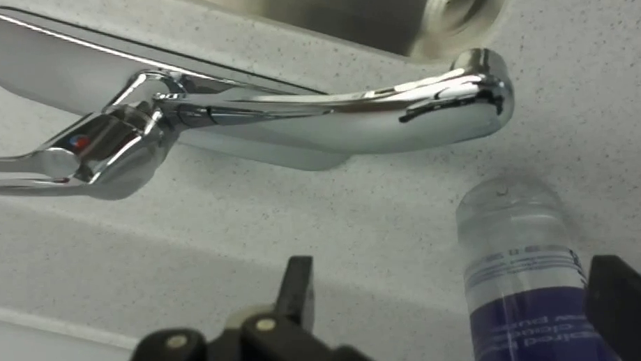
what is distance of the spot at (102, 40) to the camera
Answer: 337 mm
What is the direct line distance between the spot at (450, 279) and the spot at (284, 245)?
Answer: 142 mm
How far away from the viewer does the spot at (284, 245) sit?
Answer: 423 mm
